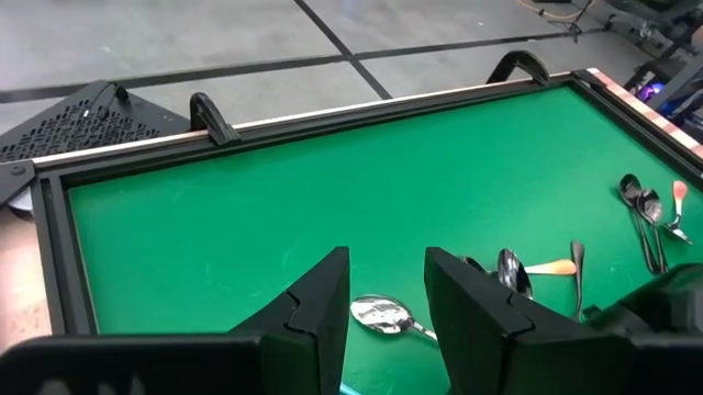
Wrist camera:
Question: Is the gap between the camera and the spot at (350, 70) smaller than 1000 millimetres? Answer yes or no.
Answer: No

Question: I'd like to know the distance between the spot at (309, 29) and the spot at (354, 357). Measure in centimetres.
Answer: About 229.5 centimetres

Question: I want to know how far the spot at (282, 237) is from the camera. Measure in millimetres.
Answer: About 335 millimetres

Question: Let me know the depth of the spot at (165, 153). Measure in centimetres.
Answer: About 34.1 centimetres

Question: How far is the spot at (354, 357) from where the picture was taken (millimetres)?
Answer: About 284 millimetres

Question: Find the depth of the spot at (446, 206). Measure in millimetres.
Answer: About 416 millimetres

